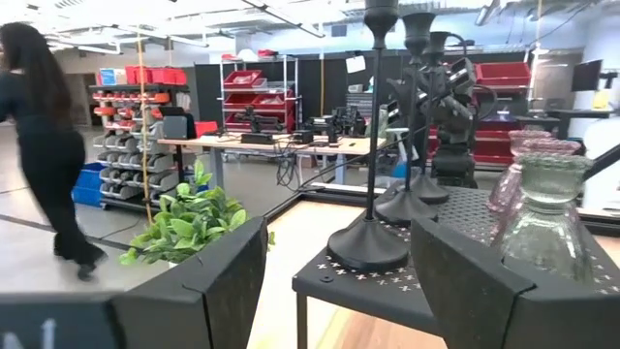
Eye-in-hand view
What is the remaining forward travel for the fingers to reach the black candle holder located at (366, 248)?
About 0.113 m.

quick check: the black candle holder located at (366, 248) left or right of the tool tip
Right.

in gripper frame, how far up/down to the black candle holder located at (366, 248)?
Down 0.079 m.

